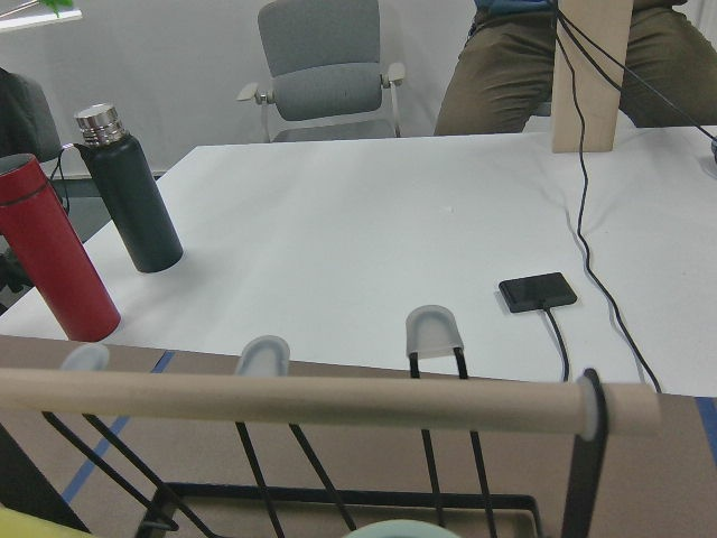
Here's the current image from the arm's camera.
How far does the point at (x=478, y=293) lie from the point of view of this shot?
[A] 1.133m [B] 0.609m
B
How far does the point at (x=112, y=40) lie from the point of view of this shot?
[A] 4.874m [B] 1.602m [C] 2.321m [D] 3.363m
C
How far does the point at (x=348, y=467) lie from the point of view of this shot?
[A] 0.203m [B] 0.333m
B
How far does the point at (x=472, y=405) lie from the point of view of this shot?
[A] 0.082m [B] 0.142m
B
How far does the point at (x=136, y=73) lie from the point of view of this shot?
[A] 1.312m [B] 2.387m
B
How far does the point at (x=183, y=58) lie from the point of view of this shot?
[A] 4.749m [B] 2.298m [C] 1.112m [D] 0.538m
B
